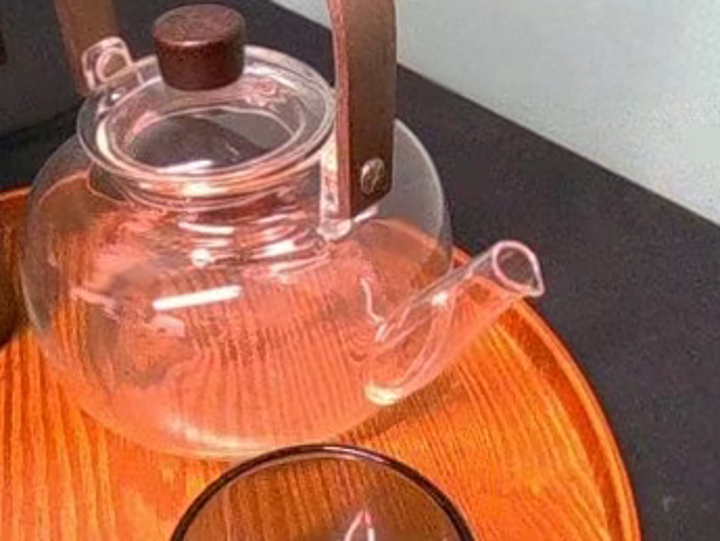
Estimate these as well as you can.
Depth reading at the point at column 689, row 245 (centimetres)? about 36.1cm
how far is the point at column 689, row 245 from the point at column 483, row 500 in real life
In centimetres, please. about 17.0cm
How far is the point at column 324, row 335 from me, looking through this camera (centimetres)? about 23.2cm
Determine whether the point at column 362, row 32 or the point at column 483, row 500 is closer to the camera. the point at column 362, row 32
